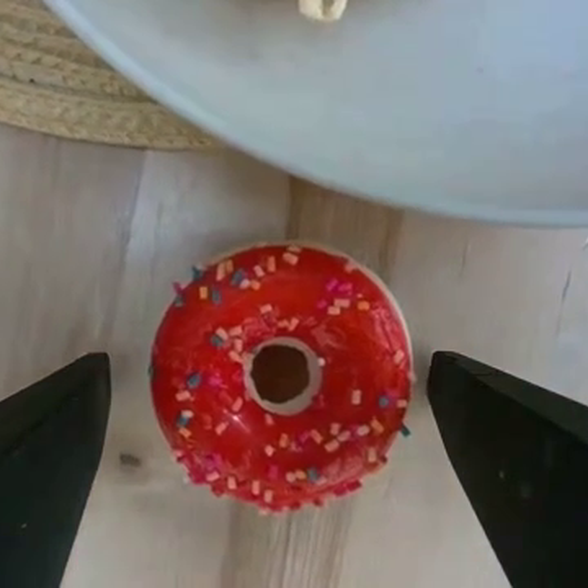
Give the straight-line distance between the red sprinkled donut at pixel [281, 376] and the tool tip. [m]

0.007 meters

